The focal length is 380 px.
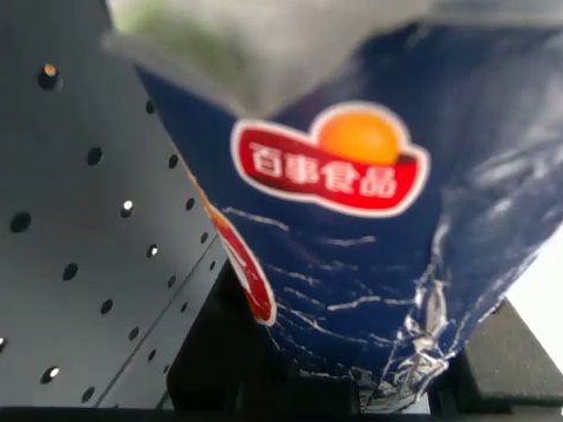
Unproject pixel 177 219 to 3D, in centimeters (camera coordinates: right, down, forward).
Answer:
(-3.9, 0.3, 14.8)

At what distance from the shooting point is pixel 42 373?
11.4cm

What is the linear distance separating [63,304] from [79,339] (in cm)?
1.8

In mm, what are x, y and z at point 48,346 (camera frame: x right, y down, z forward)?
(-65, 38, 113)

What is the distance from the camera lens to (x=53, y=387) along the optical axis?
0.393 feet

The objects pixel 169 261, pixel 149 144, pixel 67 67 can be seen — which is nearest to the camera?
pixel 67 67

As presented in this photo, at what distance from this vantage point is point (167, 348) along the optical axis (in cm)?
18.0

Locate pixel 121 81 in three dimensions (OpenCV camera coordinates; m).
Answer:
(-0.041, -0.033, 0.103)

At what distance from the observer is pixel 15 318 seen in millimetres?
99

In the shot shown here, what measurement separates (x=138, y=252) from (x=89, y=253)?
0.02 meters

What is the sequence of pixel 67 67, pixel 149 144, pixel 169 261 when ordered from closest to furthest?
1. pixel 67 67
2. pixel 149 144
3. pixel 169 261

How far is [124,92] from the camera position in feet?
0.34

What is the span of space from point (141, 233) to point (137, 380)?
0.07 m

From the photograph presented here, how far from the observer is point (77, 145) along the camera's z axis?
0.318 feet

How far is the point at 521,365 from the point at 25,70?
4.43 inches

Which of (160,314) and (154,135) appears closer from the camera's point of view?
(154,135)

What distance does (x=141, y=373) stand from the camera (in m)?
0.17

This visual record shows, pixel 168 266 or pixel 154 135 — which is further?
pixel 168 266

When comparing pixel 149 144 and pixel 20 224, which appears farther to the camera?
pixel 149 144

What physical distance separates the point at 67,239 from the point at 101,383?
6.7 centimetres

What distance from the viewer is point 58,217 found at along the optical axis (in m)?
0.10

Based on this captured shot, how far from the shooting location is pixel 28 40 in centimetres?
8.0

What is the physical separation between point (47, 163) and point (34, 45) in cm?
2.5
